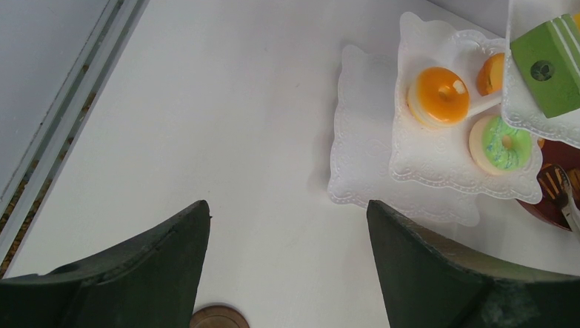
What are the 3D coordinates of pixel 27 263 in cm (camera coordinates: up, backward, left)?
(-11.4, -36.0, 30.0)

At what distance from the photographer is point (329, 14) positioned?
51.4 cm

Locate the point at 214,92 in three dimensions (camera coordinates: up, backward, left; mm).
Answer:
(101, -448, 106)

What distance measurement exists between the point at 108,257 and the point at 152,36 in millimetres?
439

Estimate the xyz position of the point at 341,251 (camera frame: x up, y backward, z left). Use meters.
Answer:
(-0.122, -0.443, -0.073)

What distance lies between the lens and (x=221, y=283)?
40.0cm

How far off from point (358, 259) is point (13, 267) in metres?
0.42

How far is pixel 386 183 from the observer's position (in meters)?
0.47

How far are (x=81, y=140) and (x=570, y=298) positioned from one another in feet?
1.54

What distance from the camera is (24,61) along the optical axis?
1.193 feet

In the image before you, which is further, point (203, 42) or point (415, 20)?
point (203, 42)

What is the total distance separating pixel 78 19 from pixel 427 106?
464 millimetres

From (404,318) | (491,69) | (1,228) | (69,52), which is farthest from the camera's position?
(69,52)

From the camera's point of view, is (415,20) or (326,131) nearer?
(415,20)

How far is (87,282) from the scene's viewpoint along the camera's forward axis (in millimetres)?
61

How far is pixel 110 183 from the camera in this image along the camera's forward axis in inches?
15.59

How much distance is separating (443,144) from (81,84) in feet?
1.55

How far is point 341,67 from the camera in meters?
0.50

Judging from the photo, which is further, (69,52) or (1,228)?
(69,52)

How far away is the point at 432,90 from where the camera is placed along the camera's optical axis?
1.095ft

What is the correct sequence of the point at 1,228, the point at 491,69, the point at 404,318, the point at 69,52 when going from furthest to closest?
the point at 69,52 > the point at 1,228 > the point at 491,69 > the point at 404,318

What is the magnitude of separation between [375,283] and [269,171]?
21.9 centimetres

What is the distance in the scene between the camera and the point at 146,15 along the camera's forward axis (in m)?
0.45
